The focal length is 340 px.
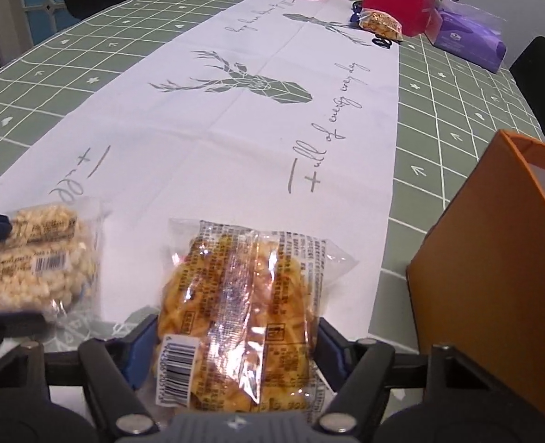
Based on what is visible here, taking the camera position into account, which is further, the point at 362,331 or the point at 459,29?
the point at 459,29

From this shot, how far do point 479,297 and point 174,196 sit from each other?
19.3 centimetres

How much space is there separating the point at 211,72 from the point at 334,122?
144 millimetres

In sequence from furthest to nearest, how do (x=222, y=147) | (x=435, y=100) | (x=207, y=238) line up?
1. (x=435, y=100)
2. (x=222, y=147)
3. (x=207, y=238)

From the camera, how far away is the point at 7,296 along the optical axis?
13.7 cm

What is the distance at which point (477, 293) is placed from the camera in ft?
0.45

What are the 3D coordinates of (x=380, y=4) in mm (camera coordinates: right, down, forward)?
(219, -418, 554)

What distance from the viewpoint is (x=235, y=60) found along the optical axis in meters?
0.37

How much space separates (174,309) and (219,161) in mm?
155

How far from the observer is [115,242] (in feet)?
0.65

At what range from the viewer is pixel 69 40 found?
0.40 m

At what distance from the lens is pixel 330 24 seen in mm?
517

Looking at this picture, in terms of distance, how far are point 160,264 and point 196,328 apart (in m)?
0.09

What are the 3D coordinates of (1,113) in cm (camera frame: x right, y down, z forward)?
(-28.6, -12.3, 27.7)

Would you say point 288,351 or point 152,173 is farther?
point 152,173

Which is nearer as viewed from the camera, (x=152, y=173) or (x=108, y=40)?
(x=152, y=173)

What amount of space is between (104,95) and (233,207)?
0.20 metres

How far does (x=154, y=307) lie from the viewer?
0.577 feet

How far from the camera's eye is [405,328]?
0.620ft

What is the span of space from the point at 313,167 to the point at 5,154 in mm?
268

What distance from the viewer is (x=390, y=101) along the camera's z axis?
14.23 inches

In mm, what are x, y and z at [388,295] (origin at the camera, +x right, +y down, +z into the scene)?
(72, 44, 202)

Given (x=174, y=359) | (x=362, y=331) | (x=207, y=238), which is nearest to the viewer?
(x=174, y=359)
